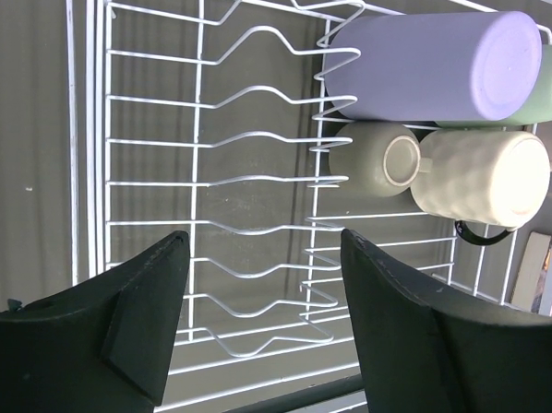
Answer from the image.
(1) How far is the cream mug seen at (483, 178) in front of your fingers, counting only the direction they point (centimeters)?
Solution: Approx. 11.8 centimeters.
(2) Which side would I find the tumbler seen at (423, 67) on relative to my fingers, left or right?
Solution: That's right.
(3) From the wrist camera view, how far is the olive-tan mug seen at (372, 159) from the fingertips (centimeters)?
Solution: 15.9 centimeters, roughly.
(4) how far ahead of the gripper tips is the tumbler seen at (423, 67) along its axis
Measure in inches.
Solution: That'd be 4.8 inches.
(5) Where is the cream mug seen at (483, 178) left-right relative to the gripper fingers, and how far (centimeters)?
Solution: My estimate is 18.0 centimeters right.
